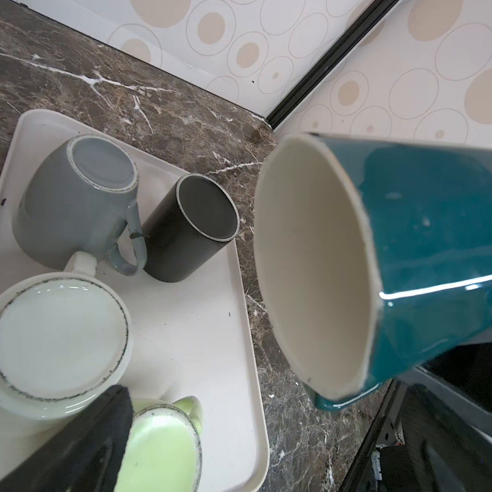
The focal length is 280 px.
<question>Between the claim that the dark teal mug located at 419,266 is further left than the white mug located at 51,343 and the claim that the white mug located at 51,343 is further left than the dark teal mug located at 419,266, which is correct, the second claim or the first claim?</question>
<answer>the second claim</answer>
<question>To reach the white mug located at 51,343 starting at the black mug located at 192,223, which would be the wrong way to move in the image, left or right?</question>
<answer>right</answer>
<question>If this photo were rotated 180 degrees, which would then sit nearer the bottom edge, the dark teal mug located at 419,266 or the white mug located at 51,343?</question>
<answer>the dark teal mug</answer>
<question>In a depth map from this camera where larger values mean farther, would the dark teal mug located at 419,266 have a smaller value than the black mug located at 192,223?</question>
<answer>yes</answer>
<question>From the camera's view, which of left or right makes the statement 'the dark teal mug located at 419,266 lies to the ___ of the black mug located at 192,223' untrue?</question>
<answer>left</answer>
